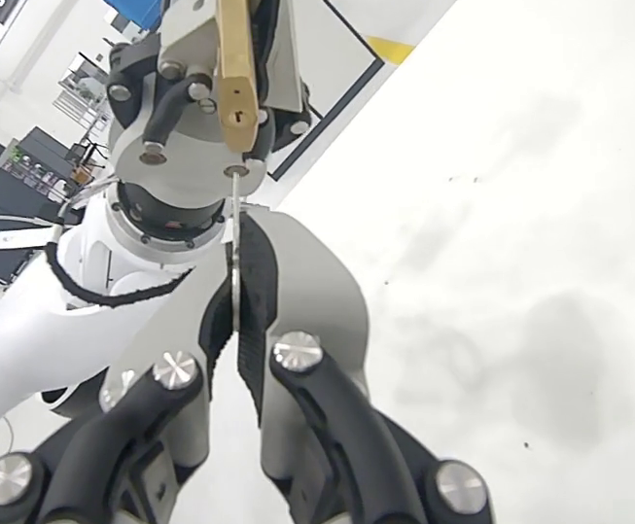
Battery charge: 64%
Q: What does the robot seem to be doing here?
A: Putting a key in a lock
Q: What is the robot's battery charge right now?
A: 64%
Q: How far away does the padlock at <235, 62> sit from the point where this was shot?
A: 4.8 in.
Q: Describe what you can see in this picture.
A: A gripper with black and grey fingers holds a thin metal piece upright, facing a brass-coloured lock held by another robot arm, with a pale surface on the right and lab equipment in the background.
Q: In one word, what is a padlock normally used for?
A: Security
